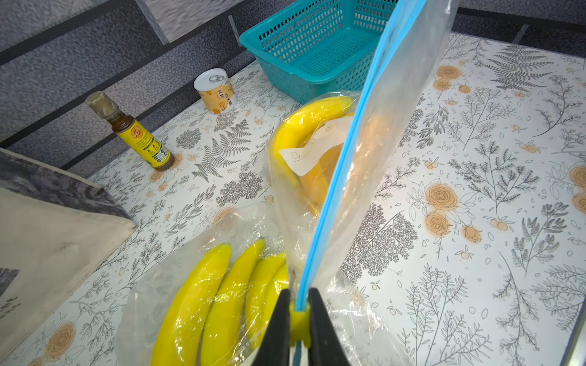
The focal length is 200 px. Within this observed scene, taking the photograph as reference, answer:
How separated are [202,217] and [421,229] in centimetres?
33.1

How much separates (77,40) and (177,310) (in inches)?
19.26

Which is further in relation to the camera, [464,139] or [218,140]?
[218,140]

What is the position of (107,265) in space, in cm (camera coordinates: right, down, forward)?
(-30.4, 12.6, 33.0)

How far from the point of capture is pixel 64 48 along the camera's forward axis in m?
0.367

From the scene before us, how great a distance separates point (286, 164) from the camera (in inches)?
9.31

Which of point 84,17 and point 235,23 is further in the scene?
point 235,23

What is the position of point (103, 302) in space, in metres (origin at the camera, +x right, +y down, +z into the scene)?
(-0.281, 0.166, 0.300)

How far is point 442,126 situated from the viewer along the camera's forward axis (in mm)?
352

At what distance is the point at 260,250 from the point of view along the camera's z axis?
0.844ft

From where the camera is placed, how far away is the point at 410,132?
35.7cm

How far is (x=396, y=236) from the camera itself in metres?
0.275

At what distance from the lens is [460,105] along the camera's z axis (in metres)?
0.369

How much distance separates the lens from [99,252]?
329 millimetres

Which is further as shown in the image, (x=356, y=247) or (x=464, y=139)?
(x=464, y=139)

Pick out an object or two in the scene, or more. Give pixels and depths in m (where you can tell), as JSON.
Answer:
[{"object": "yellow slider", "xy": [299, 316], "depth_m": 0.082}, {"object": "bag", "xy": [389, 104]}]

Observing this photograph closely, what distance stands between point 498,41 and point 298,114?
1.697 feet

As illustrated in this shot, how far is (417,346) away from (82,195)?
1.709 ft
